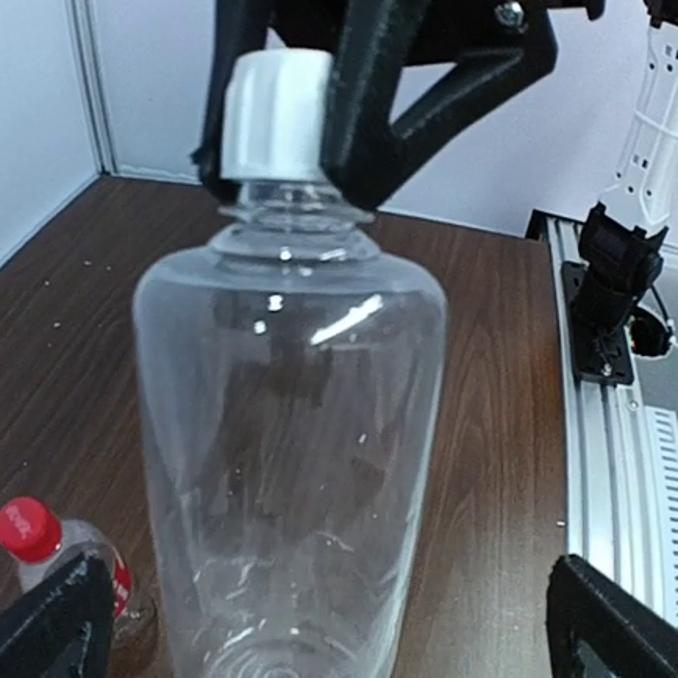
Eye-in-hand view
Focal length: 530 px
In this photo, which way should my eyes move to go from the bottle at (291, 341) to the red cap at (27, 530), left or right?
left
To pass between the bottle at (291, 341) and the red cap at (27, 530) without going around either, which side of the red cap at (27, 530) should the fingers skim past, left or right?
right
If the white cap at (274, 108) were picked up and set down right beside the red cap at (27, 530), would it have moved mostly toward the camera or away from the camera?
away from the camera
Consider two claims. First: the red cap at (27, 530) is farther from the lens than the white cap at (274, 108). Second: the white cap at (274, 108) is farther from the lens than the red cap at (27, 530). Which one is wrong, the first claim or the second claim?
the second claim
